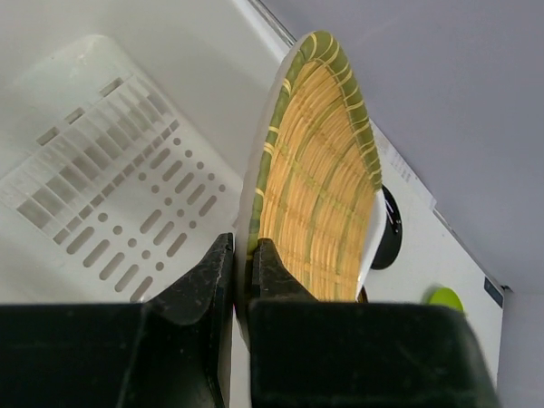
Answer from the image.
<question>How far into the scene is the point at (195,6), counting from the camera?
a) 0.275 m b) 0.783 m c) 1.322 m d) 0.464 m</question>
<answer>a</answer>
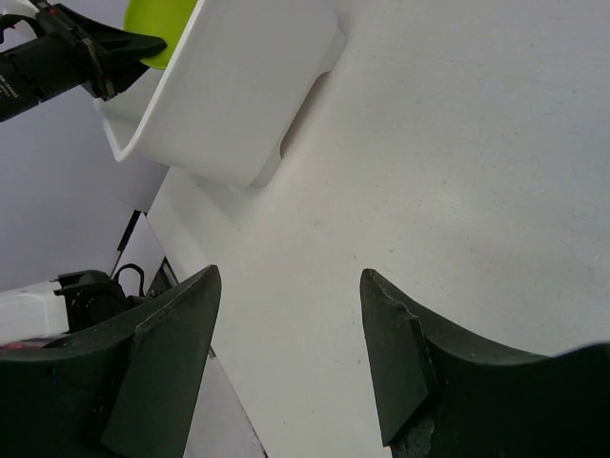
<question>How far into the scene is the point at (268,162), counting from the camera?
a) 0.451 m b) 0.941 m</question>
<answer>a</answer>
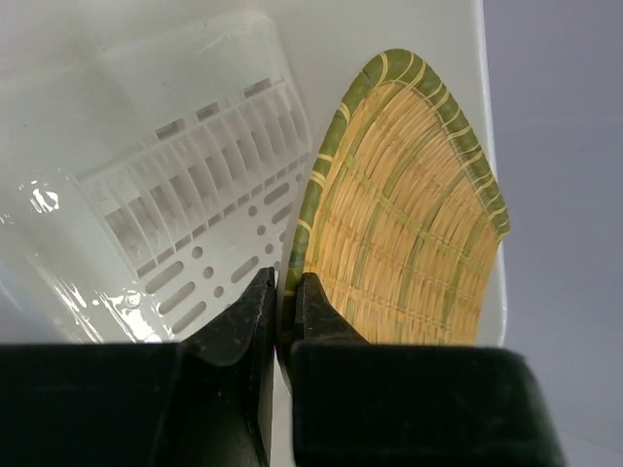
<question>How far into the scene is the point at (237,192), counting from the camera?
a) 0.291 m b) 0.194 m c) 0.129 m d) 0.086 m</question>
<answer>a</answer>
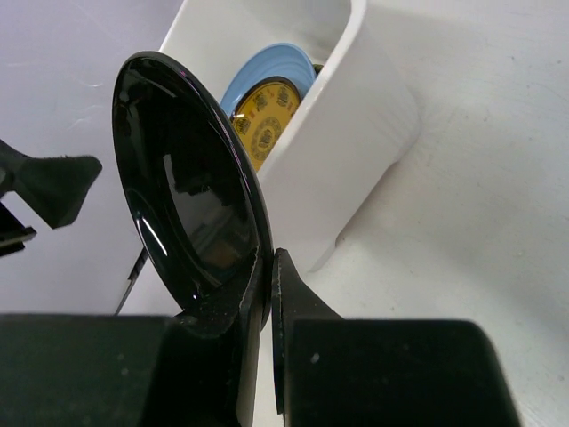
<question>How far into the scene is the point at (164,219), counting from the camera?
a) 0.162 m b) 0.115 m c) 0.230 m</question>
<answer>c</answer>
